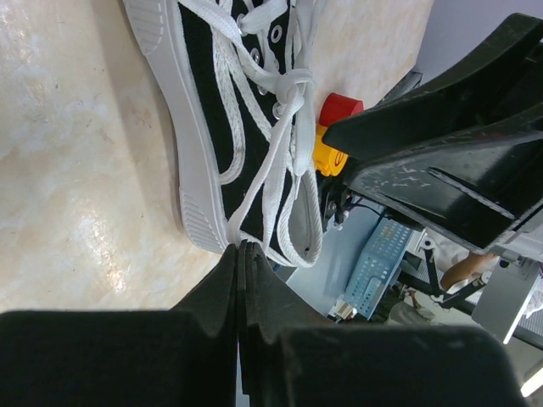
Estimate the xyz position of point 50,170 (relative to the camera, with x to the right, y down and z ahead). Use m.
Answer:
(-0.099, -0.015, 0.156)

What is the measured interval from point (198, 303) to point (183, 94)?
0.376 feet

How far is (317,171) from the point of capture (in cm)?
45.1

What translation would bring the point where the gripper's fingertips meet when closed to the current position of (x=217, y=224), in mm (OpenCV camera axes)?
(-21, -7, 70)

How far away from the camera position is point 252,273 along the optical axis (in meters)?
0.11

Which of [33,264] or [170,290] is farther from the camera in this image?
[170,290]

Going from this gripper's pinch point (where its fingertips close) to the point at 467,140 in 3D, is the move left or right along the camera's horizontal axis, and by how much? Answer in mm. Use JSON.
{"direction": "right", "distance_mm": 96}

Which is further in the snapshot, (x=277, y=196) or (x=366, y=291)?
(x=366, y=291)

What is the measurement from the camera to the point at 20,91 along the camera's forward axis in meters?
0.13

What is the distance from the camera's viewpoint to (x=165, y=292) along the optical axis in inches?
10.78

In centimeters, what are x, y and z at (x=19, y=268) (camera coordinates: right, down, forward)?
(-11.7, 3.0, 16.0)

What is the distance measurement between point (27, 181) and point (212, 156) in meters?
0.09

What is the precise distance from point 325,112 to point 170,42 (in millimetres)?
263

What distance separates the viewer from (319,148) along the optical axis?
0.38m

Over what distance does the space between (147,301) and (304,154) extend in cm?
15.7

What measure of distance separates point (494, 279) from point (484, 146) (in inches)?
45.43

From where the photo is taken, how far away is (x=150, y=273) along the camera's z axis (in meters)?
0.25

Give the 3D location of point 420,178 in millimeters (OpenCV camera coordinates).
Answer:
(69, -12, 175)

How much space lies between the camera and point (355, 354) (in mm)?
32

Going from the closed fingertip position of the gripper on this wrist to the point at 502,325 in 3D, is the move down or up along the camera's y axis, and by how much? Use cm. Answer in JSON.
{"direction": "down", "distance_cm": 31.7}

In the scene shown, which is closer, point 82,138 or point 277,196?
point 82,138

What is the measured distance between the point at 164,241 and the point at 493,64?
218 millimetres

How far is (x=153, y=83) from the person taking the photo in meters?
0.19

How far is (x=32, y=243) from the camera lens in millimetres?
162

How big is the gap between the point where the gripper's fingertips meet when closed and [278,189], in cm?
5.2

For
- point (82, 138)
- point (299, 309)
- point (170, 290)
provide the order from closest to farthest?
1. point (299, 309)
2. point (82, 138)
3. point (170, 290)

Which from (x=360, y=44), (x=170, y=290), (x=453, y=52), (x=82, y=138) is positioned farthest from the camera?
(x=453, y=52)
